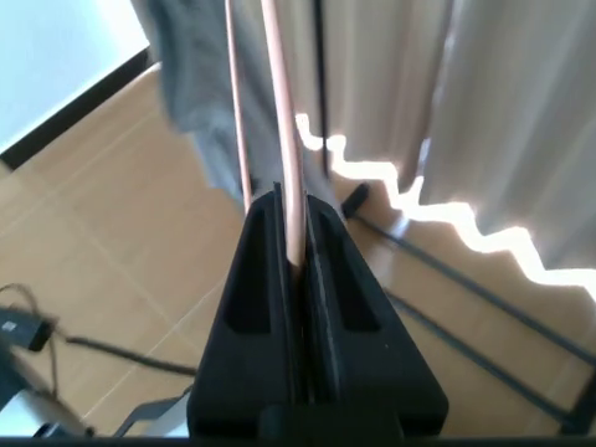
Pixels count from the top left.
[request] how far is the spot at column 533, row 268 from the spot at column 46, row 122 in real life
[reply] 1883 millimeters
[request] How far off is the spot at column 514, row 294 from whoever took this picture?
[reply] 1133 millimeters
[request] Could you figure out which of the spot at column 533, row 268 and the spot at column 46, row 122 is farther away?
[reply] The spot at column 46, row 122
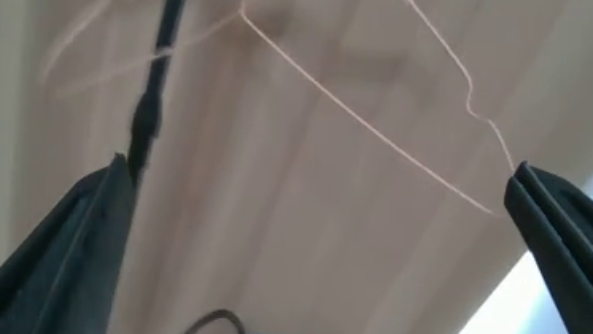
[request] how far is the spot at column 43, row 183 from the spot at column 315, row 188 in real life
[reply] 504 millimeters
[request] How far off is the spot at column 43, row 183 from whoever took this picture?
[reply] 936 millimeters
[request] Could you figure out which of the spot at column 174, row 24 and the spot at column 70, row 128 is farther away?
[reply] The spot at column 70, row 128
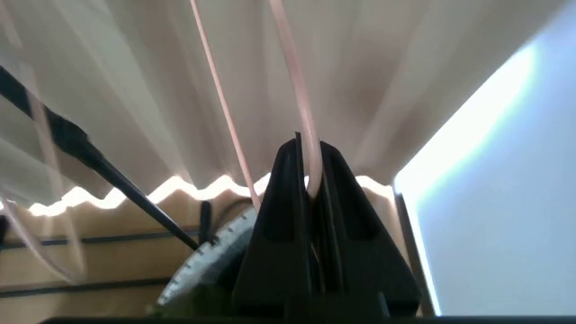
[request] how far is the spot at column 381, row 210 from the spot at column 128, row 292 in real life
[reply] 989 millimeters
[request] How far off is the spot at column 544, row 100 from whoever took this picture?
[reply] 567 millimeters
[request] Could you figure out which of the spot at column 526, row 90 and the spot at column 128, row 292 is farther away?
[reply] The spot at column 128, row 292
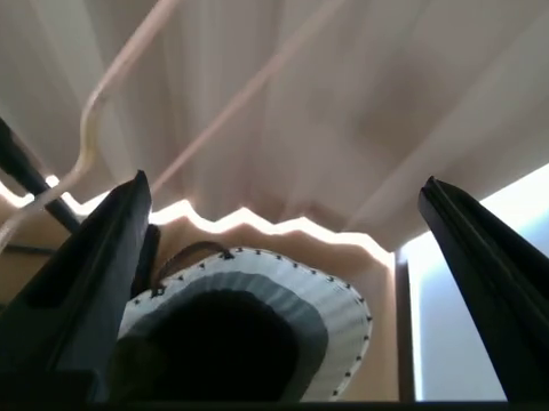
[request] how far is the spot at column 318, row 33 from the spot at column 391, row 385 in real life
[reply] 977 millimeters
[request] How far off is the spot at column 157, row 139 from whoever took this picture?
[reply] 748 millimeters
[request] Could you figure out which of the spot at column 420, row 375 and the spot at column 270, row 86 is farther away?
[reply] The spot at column 420, row 375
